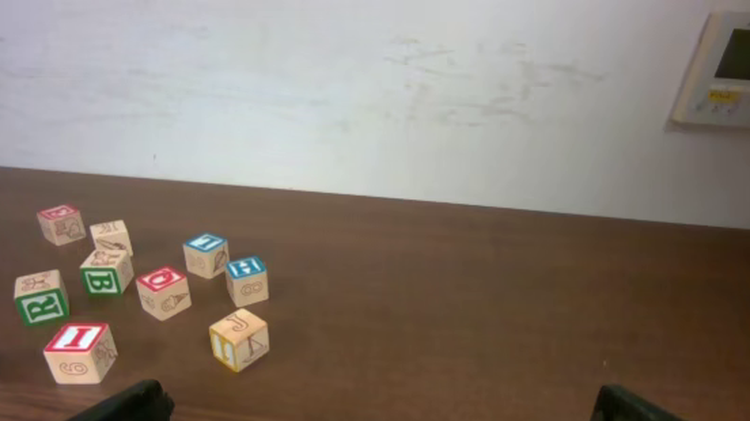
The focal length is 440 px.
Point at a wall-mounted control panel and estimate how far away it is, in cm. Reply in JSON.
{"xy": [749, 68], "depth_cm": 51.1}
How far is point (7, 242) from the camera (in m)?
0.461
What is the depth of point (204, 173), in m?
0.630
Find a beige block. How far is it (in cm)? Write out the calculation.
Pixel: (241, 338)
Edges: (213, 354), (266, 327)
Size in pixels = sqrt((266 - 213)^2 + (354 - 327)^2) = 59 px
Real size: about 4.5 cm
Distance = focal length * real size / size in pixels = 440 * 4.5 / 59 = 33.6 cm
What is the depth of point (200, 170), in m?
0.627
